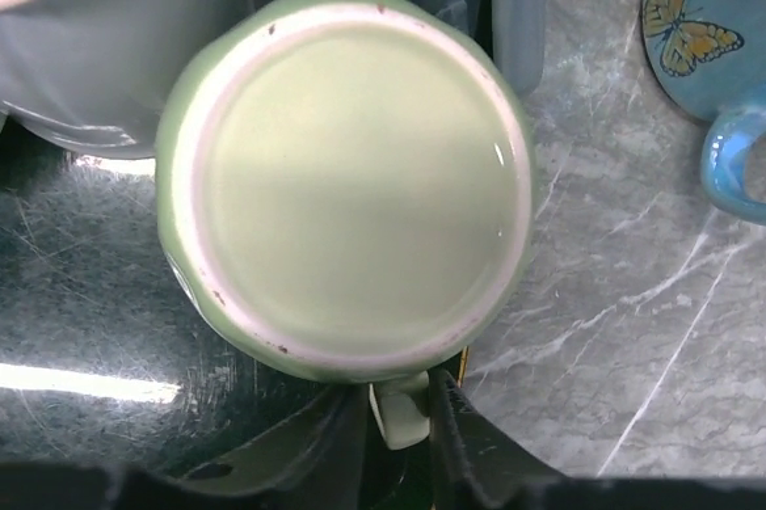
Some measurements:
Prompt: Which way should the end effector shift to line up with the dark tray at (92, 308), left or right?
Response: Left, I think.

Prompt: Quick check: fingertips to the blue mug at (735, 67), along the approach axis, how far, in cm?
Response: 9.7 cm forward.

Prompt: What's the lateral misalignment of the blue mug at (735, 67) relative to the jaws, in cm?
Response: Best guess: 11.3 cm to the right.

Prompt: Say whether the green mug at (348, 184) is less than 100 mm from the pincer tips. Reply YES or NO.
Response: YES

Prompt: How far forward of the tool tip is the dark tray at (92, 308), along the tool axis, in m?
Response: Roughly 0.030 m.

